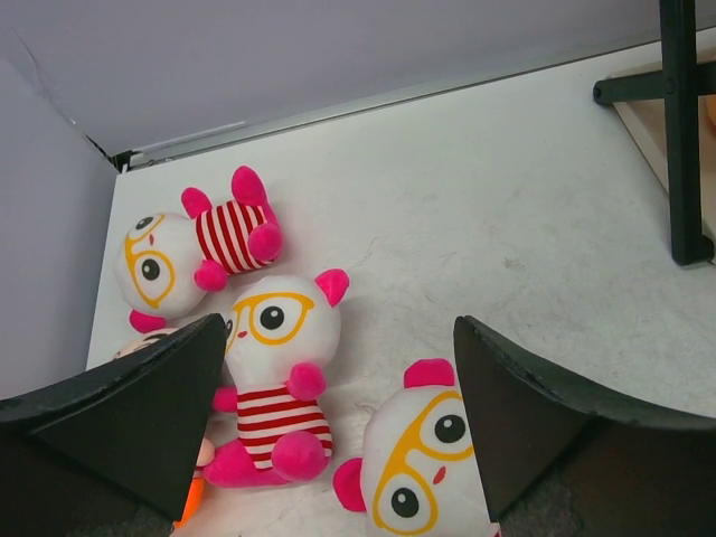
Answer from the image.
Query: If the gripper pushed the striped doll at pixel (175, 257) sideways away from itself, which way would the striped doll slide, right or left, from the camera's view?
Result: Left.
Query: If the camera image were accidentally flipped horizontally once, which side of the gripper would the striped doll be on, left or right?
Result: Right.
